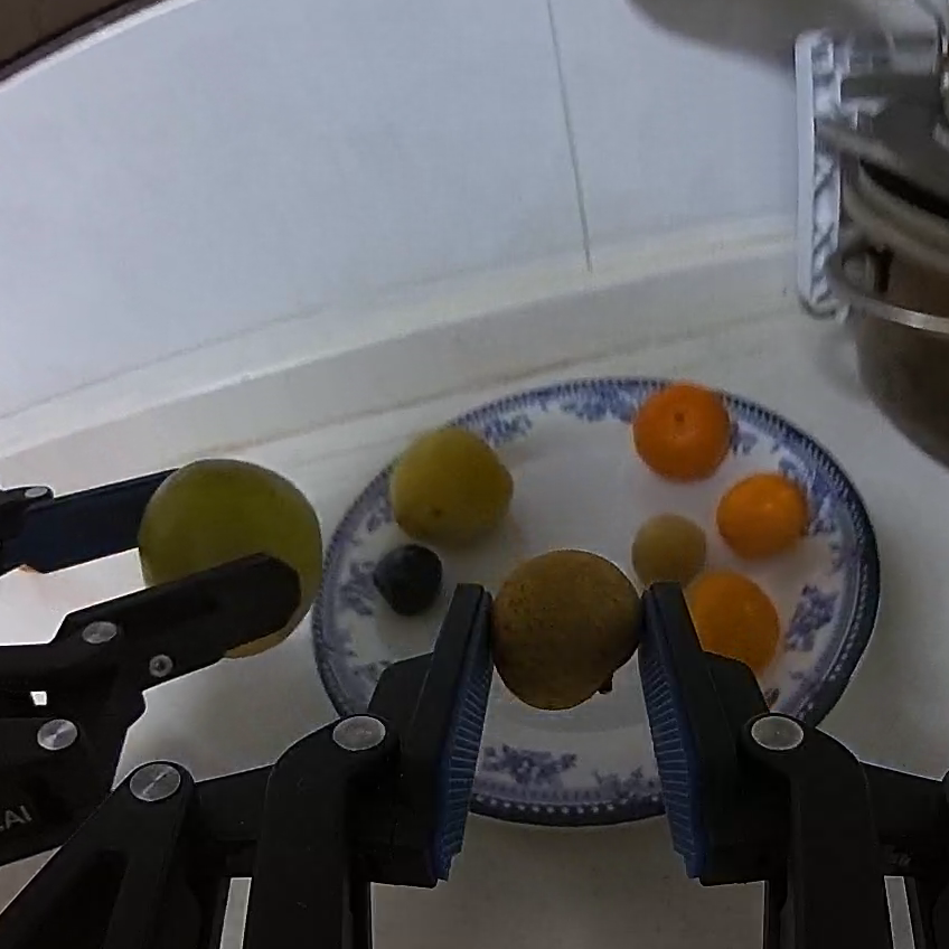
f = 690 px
Prompt: Tell me the width of the large orange at 682,432 in the real world.
Response: 40 millimeters

Prompt: Which has the larger distance to the camera, the large orange at 682,432 or the blue-patterned white plate at 583,766?
Response: The large orange

Prompt: Looking at this photo, what's the depth of the dark fruit at 409,574?
Response: 243 millimeters

